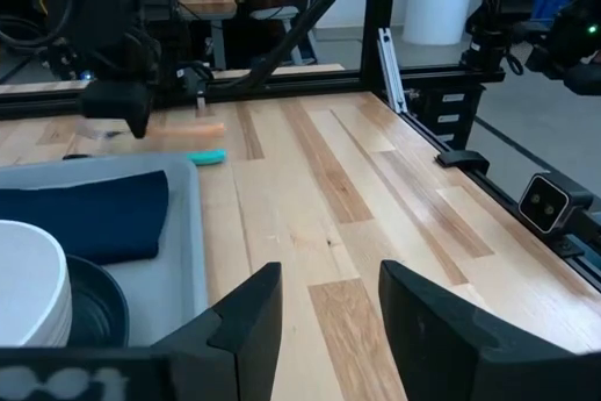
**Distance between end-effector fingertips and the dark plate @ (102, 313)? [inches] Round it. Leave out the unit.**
9

